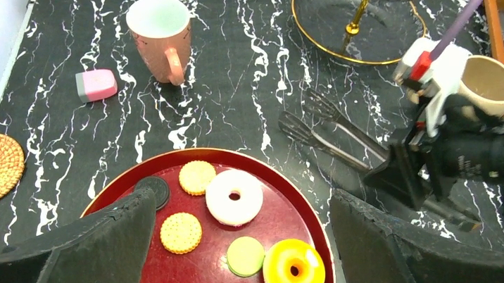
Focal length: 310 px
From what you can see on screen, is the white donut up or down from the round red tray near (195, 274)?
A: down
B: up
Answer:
B
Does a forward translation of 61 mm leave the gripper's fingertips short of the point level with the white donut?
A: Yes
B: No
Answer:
A
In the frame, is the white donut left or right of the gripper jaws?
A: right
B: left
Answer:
B
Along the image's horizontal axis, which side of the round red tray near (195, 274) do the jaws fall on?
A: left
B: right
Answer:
B
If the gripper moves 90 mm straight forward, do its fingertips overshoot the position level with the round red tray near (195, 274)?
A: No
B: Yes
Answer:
B
